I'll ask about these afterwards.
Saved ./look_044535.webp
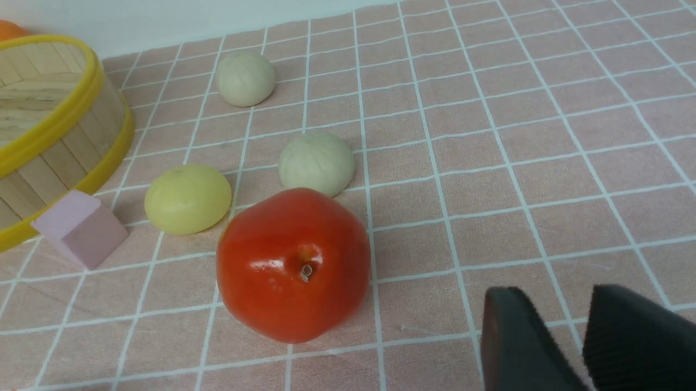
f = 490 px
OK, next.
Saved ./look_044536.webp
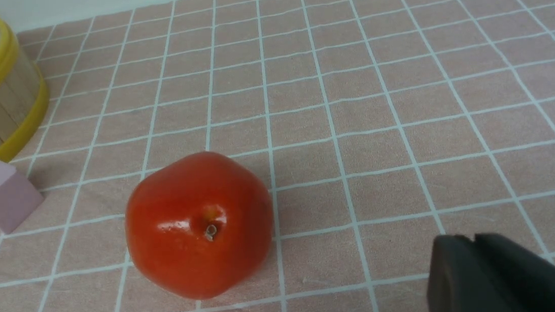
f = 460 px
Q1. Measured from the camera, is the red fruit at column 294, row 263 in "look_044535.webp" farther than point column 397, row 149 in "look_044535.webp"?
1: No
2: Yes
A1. 1

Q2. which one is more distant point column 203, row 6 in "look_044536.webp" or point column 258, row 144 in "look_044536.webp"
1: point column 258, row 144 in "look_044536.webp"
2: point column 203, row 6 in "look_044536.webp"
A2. 2

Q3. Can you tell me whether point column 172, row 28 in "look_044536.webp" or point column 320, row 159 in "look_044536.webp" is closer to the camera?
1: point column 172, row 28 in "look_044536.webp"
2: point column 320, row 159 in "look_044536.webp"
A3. 2

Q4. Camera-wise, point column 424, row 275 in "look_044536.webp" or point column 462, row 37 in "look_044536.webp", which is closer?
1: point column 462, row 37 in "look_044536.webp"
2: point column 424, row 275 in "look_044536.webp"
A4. 2

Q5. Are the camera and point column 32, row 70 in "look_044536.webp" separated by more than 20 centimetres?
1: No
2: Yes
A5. 2

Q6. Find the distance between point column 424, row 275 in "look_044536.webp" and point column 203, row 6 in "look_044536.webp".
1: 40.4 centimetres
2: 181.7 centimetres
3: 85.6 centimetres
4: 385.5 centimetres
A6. 1

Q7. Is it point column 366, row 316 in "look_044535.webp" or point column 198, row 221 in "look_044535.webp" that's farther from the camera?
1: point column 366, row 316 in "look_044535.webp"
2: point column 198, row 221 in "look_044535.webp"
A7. 2

